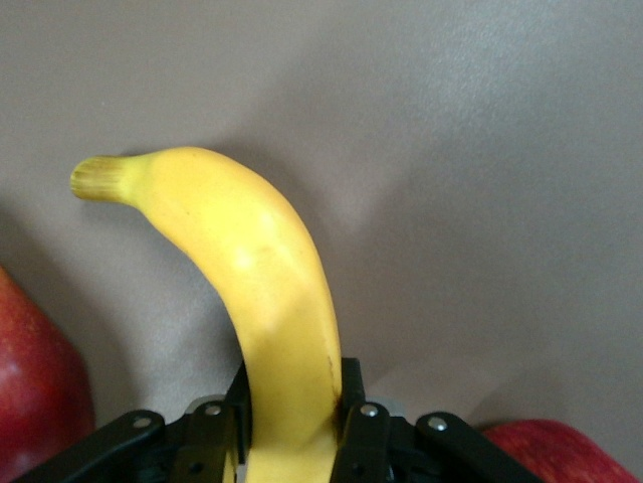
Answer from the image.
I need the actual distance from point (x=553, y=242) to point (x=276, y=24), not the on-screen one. Approx. 14.4 cm.
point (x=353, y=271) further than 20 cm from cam No.
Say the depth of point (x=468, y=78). Approx. 15.6 cm.
